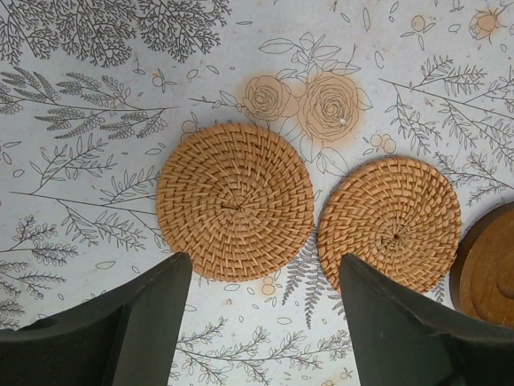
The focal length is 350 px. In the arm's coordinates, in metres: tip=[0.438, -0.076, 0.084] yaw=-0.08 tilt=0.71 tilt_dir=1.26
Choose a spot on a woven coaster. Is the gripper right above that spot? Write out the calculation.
Woven coaster: at (236, 195)
Spot straight below the gripper: (244, 227)
Gap right in the image ≈ -0.005 m
Gap up in the image ≈ 0.020 m
Image right, in the arm's axes = (cos(yaw), sin(yaw)) = (cos(-0.08), sin(-0.08)) = (0.997, -0.080)
Image up, in the arm's axes = (-sin(yaw), cos(yaw)) = (0.080, 0.997)
Move = gap right * image right + gap up * image up = -0.005 * (0.997, -0.080) + 0.020 * (0.080, 0.997) = (-0.003, 0.020) m
New position = tip + move = (0.438, -0.076) + (-0.003, 0.020) = (0.435, -0.056) m
Length of the move = sqrt((-0.003)^2 + 0.020^2) = 0.02022 m
Lined up (within 0.02 m)? 0.02022 >= 0.02, so no
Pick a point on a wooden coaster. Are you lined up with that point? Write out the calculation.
Wooden coaster: at (502, 279)
Spot straight below the gripper: (244, 227)
Gap right in the image ≈ 0.194 m
Gap up in the image ≈ -0.048 m
Image right, in the arm's axes = (cos(yaw), sin(yaw)) = (cos(-0.08), sin(-0.08)) = (0.997, -0.080)
Image up, in the arm's axes = (-sin(yaw), cos(yaw)) = (0.080, 0.997)
Move = gap right * image right + gap up * image up = 0.194 * (0.997, -0.080) + (-0.048) * (0.080, 0.997) = (0.190, -0.063) m
New position = tip + move = (0.438, -0.076) + (0.190, -0.063) = (0.628, -0.139) m
Length of the move = sqrt(0.190^2 + (-0.063)^2) = 0.200 m
Lined up (within 0.02 m)? 0.200 >= 0.02, so no
